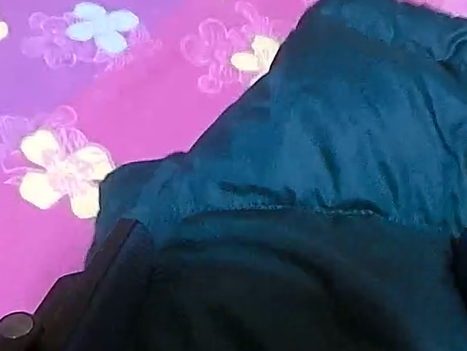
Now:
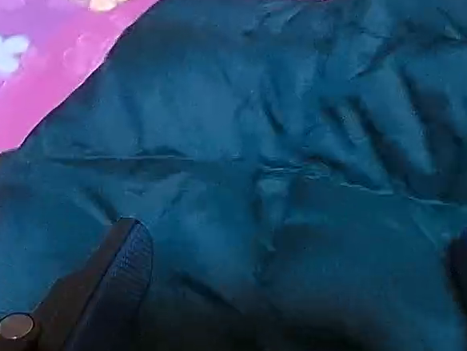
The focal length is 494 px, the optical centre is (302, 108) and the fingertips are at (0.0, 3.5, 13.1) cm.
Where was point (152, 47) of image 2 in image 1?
[341, 63]
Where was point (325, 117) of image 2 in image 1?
out of view
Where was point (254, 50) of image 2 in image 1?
[458, 87]
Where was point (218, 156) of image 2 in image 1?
[419, 218]
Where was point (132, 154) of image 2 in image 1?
[326, 207]
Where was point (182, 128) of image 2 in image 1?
[382, 179]
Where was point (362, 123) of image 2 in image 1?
out of view
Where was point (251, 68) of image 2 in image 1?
[459, 111]
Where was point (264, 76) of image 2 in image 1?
out of view
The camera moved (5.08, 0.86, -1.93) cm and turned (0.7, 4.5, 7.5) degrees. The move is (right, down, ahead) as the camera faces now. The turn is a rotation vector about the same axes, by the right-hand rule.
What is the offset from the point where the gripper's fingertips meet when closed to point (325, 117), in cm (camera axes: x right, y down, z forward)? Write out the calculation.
Same point in image 1: out of view, so can't triangulate
Estimated depth ≈ 14.7 cm
Right of the camera = (x − centre x) × depth ÷ focal length = (325 − 302) × 14.7 ÷ 494 = 0.7 cm
Down from the camera = (y − centre y) × depth ÷ focal length = (117 − 108) × 14.7 ÷ 494 = 0.3 cm
Offset = (right, down, depth) − fingertips = (0.7, 0.3, 14.7) − (0.0, 3.5, 13.1) = (0.7, -3.2, 1.6) cm
If I closed now, would that point be between the fingertips? no
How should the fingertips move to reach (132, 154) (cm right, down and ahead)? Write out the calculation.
Same point in image 1: (326, 207)
Lens distortion: small
Corrected for the turn = (326, 207) rotated by (-0.7, -4.5, -7.5) degrees = (300, 212)
Shift in x = 300 − 132 = 168 px
Pixels from centre = 300 − 302 = -2 px
Depth = (focal length × move right − pixels from centre × move ahead) ÷ shift = (494 × 5.08 − (-2) × (-1.93)) ÷ 168 = (2509.52 − 3.86) ÷ 168 = 2505.66 ÷ 168 = 14.9 cm
Right of the camera ≈ -5.4 cm
Down from the camera ≈ 1.4 cm
Offset = (right, down, depth) − fingertips = (-5.4, 1.4, 14.9) − (0.0, 3.5, 13.1) = (-5.4, -2.1, 1.8) cm
If I closed now, would that point be between the fingertips? no
